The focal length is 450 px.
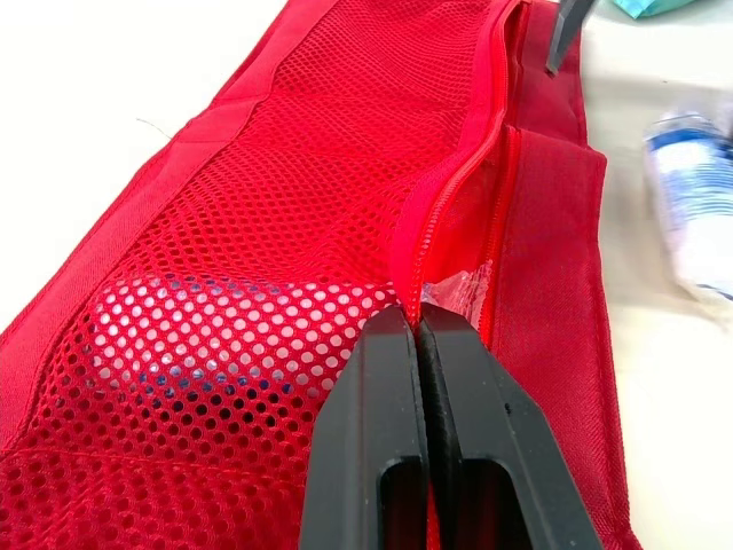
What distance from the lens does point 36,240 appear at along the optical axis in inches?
6.65

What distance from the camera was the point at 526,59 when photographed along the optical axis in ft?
0.703

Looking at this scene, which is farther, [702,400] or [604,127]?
[604,127]

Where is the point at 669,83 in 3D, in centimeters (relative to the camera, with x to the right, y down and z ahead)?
(16.5, -10.7, 24.2)

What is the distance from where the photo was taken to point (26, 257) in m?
0.163

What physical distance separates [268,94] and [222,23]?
14.2 centimetres

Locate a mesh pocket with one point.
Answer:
(309, 332)

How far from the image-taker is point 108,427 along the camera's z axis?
0.341 feet

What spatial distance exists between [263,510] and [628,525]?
0.089m

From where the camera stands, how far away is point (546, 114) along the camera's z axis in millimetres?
194

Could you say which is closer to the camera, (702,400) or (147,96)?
(702,400)

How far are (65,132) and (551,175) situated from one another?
0.733 feet

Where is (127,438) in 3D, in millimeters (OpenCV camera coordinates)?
(-55, 37, 102)

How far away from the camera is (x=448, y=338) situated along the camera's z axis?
0.075 metres

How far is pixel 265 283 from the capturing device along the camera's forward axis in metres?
0.117

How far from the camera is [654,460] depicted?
0.394 feet

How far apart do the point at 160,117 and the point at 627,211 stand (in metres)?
0.218
